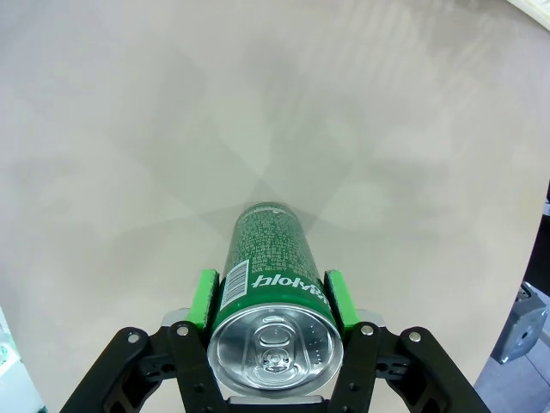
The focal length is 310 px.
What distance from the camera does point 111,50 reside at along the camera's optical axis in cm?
18.2

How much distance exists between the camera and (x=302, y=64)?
196mm

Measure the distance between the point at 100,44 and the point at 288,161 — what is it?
0.168m

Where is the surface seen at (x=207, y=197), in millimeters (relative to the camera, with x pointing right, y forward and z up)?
(-49, 218, 11)

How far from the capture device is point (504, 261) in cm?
25.3

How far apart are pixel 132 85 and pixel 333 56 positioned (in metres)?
0.142

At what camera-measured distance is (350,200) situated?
8.85 inches

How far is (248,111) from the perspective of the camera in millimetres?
203

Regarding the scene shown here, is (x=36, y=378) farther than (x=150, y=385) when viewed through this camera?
Yes

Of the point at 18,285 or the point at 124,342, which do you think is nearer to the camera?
the point at 124,342

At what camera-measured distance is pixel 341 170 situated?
21.8 cm

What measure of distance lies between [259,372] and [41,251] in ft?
0.774

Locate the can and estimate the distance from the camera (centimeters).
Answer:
[270, 292], 10.7 centimeters

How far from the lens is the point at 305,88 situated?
200 mm

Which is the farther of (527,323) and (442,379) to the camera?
(527,323)

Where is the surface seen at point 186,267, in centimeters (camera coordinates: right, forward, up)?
(-6.9, 23.3, -4.2)

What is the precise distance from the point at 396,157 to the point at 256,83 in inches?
4.53

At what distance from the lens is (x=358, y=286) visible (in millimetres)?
246
